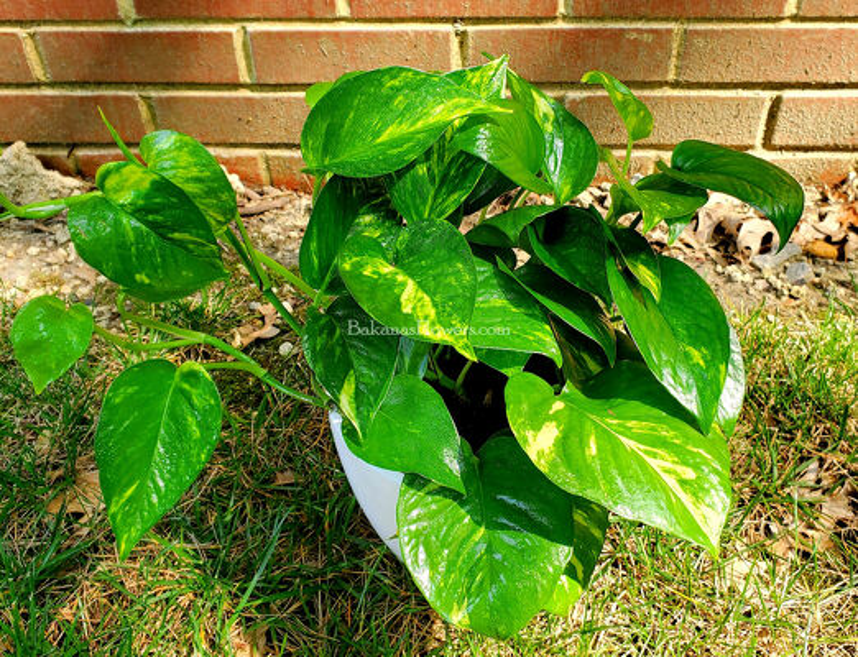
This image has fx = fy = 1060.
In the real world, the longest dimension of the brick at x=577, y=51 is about 19.3cm.
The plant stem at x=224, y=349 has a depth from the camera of 69.0cm.
